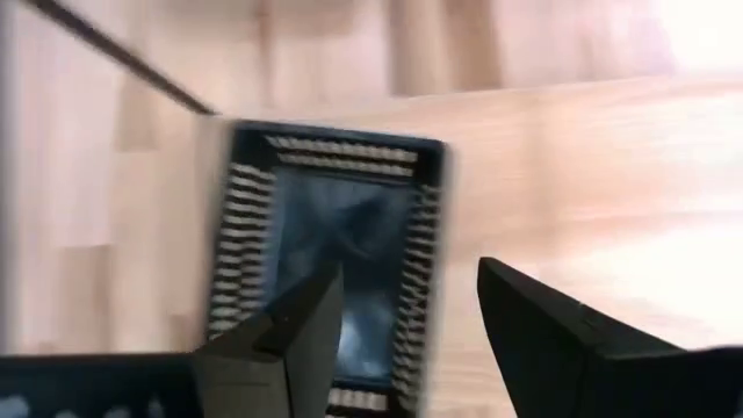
Q1. Please find the distance between the black basket at pixel 331,201 and the gripper's fingertips. A rough figure will do.
A1. The distance from the fingertips to the black basket at pixel 331,201 is 13 centimetres.

